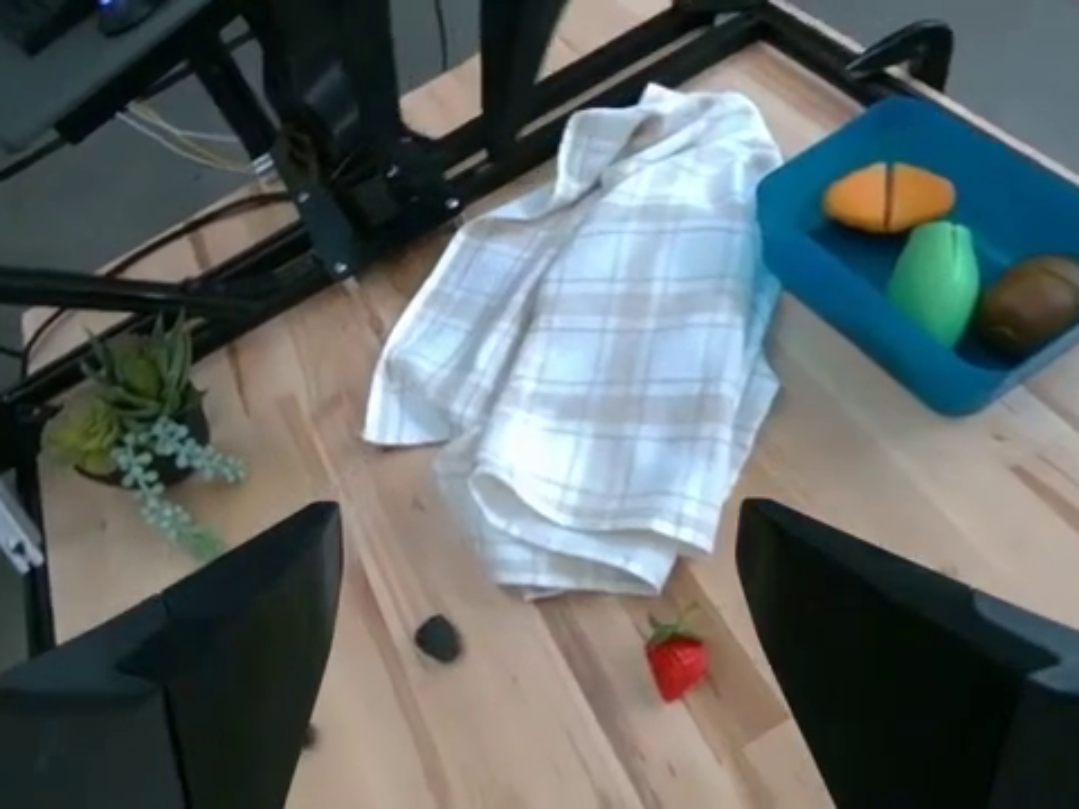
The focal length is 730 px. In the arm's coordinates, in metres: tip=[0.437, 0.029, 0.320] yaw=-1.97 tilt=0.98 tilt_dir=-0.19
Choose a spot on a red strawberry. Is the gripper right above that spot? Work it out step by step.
Red strawberry: at (677, 659)
Where the gripper would land: (695, 781)
Error right in the picture ≈ 0.002 m
Error up in the picture ≈ 0.053 m
Picture right, in the arm's axes = (cos(yaw), sin(yaw)) = (cos(-1.97), sin(-1.97)) = (-0.389, -0.921)
Picture up, in the arm's axes = (-sin(yaw), cos(yaw)) = (0.921, -0.389)
Move = error right × picture right + error up × picture up = 0.002 × (-0.389, -0.921) + 0.053 × (0.921, -0.389) = (0.048, -0.022) m
Goal = tip + move = (0.437, 0.029) + (0.048, -0.022) = (0.485, 0.007) m
Length of the move = √(0.048² + (-0.022)²) = 0.053 m
Lined up (within 0.02 m)? 0.053 ≥ 0.02, so no
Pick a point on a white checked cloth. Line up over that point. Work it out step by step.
White checked cloth: at (572, 360)
Where the gripper would land: (695, 781)
Error right in the picture ≈ -0.039 m
Error up in the picture ≈ 0.255 m
Picture right, in the arm's axes = (cos(yaw), sin(yaw)) = (cos(-1.97), sin(-1.97)) = (-0.389, -0.921)
Picture up, in the arm's axes = (-sin(yaw), cos(yaw)) = (0.921, -0.389)
Move = error right × picture right + error up × picture up = -0.039 × (-0.389, -0.921) + 0.255 × (0.921, -0.389) = (0.250, -0.063) m
Goal = tip + move = (0.437, 0.029) + (0.250, -0.063) = (0.687, -0.034) m
Length of the move = √(0.250² + (-0.063)²) = 0.258 m
Lined up before moving (within 0.02 m)? 0.258 ≥ 0.02, so no
